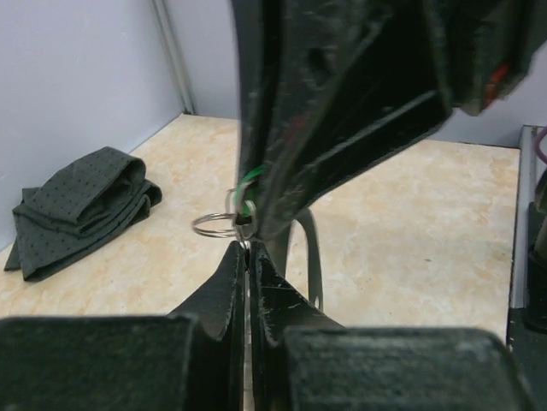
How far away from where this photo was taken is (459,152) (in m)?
0.626

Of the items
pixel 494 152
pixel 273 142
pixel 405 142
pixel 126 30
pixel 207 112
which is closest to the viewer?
pixel 273 142

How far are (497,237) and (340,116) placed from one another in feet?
1.477

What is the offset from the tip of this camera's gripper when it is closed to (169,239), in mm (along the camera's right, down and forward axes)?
(-149, 32, 405)

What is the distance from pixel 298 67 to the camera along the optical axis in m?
0.084

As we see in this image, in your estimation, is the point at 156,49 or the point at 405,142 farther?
the point at 156,49

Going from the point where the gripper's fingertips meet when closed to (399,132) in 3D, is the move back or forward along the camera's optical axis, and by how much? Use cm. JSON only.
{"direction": "back", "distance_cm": 2.2}

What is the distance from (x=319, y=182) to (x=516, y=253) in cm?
41.7

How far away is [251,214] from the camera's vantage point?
0.429ft

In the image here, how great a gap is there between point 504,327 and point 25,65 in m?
0.777

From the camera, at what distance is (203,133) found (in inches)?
32.15

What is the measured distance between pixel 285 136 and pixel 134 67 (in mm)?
811

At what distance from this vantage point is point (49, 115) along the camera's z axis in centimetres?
65.0

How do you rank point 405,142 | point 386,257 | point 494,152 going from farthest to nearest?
point 494,152, point 386,257, point 405,142

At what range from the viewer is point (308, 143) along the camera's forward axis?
0.111m

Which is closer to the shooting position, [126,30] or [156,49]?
[126,30]

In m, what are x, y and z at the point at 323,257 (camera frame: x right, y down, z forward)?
(0.064, 0.068, 0.488)

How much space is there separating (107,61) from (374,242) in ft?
2.071

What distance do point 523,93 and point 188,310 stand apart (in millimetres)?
714

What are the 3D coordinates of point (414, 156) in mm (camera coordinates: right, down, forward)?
(235, -83, 637)

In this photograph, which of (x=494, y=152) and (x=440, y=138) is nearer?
(x=494, y=152)

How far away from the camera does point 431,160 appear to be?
2.040 feet

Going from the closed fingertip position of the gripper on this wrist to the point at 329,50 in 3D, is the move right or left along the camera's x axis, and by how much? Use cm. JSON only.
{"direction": "right", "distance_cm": 2.1}

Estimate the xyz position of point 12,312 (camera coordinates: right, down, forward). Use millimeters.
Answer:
(-363, 148, 485)

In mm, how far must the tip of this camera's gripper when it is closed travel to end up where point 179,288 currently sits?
358

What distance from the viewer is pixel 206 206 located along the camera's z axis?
606mm

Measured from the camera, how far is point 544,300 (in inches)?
15.35
